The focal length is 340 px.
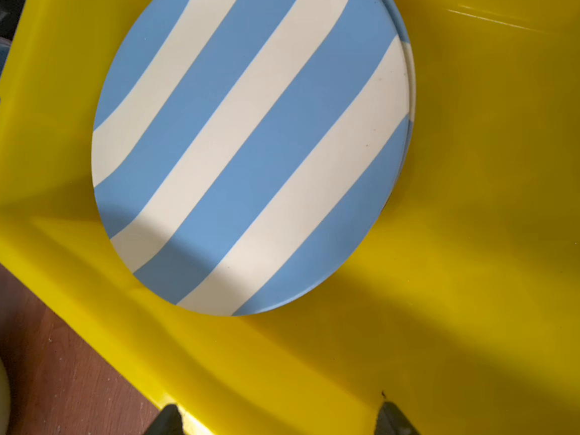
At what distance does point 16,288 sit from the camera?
0.322 metres

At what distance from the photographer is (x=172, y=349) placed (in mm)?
166

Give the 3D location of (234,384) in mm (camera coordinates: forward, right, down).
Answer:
(164, -28, 77)

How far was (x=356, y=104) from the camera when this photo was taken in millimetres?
175

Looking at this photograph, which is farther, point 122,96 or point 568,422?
point 122,96

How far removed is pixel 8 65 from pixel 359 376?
0.886ft

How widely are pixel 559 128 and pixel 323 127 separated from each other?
0.122 meters

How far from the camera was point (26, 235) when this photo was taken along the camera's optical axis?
202mm

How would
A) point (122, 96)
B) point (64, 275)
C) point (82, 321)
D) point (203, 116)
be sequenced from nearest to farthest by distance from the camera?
1. point (82, 321)
2. point (64, 275)
3. point (203, 116)
4. point (122, 96)

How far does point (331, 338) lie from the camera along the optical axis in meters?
0.211

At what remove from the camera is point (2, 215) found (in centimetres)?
20.4

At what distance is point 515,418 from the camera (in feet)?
0.573

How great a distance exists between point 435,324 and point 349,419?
68mm

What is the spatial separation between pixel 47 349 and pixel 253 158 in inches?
10.72

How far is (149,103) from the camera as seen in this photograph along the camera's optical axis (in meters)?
0.224

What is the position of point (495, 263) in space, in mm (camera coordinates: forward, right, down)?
(185, 110, 23)

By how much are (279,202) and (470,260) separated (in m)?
0.110

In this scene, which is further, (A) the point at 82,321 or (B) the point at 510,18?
(B) the point at 510,18

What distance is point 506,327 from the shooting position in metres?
0.180

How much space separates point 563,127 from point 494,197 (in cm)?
4.5

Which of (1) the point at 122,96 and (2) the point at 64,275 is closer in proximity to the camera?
(2) the point at 64,275

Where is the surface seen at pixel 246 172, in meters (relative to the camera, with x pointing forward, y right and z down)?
(0.195, -0.026, -0.024)

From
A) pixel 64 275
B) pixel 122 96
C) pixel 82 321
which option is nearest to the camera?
pixel 82 321
